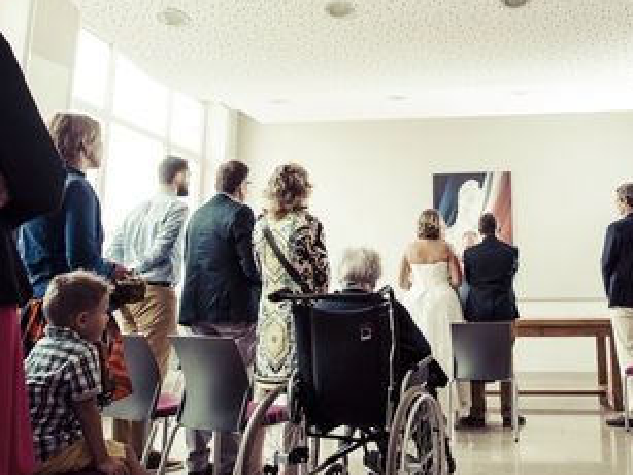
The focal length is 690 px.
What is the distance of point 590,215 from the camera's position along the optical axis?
7.42 meters

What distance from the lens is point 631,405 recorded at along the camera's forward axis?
14.7 ft

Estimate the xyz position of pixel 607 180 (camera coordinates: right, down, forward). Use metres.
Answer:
(3.29, -0.63, 7.42)

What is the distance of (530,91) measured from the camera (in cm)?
667

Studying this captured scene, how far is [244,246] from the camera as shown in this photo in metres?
3.38

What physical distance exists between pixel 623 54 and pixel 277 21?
286 centimetres

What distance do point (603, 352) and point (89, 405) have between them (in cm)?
430

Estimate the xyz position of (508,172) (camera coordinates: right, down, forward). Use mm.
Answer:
(2215, -745, 7736)

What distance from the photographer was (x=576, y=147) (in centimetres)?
753

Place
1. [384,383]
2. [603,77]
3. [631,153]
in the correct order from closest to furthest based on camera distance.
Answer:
[384,383]
[603,77]
[631,153]

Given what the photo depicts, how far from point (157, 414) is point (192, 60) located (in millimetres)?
3617

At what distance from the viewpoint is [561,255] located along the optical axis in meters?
7.49

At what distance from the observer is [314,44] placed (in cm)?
546

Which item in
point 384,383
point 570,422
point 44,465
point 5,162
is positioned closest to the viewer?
point 5,162

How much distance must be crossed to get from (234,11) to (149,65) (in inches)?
58.8

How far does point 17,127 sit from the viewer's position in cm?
109

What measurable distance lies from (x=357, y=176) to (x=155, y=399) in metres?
5.71

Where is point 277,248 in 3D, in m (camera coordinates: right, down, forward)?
(-0.15, 0.04, 3.10)

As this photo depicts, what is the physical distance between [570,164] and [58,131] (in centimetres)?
613

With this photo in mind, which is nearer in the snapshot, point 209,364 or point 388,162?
point 209,364

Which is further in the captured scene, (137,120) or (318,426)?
(137,120)

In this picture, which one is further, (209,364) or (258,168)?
(258,168)

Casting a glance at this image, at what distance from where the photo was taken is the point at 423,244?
4.96 m
